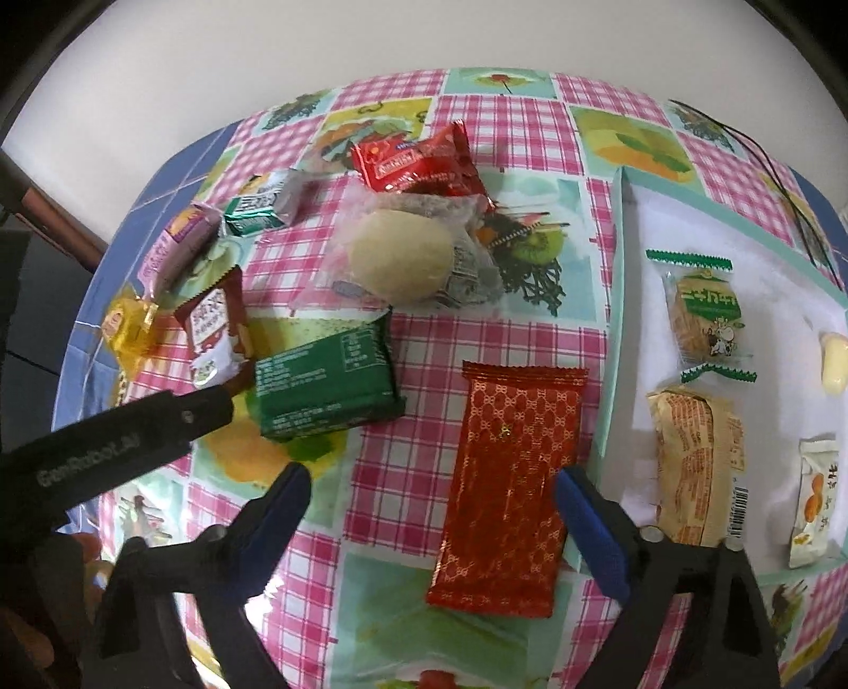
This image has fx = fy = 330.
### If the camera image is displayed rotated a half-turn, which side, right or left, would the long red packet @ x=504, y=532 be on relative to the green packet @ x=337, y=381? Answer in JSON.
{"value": "left"}

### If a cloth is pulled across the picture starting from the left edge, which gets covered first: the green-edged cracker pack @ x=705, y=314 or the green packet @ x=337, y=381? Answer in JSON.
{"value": "the green packet"}

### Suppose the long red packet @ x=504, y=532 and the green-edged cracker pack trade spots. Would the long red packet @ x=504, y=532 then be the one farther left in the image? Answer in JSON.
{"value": "no"}

